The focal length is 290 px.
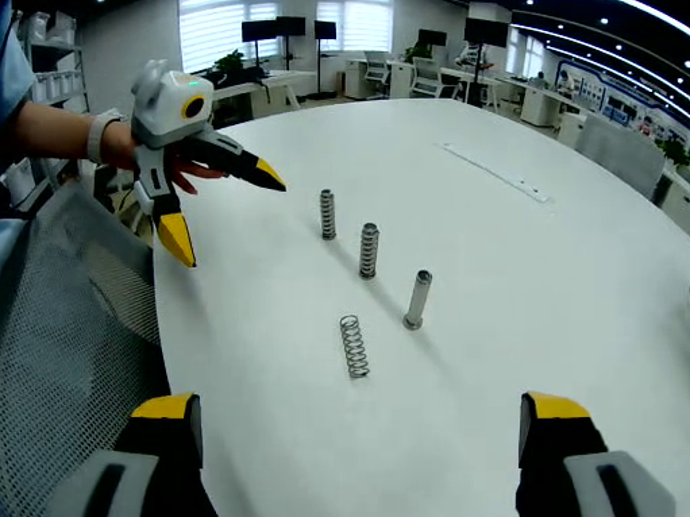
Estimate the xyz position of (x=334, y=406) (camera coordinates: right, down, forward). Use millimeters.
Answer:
(-9, 109, 189)

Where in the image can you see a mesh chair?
(61, 338)

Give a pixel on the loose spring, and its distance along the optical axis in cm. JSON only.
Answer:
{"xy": [353, 346], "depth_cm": 22.5}

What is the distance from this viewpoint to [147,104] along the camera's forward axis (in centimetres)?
18.8

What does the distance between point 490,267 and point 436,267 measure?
6.6 centimetres

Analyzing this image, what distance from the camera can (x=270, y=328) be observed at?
0.241m

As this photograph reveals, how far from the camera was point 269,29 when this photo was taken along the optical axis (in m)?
2.935

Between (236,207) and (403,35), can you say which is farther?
(403,35)

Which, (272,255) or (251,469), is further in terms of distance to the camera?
(272,255)

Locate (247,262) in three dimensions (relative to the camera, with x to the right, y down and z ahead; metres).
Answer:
(-0.108, 0.004, 0.305)

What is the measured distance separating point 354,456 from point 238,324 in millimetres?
152

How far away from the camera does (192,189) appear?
30.6 centimetres

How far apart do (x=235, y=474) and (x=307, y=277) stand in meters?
0.196

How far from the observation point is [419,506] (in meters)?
0.129

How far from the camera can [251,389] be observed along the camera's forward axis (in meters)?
0.198

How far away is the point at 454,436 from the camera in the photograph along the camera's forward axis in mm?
165

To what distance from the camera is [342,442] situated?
0.169m

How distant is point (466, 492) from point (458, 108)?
1.139 meters

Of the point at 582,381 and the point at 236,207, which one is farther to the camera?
the point at 236,207
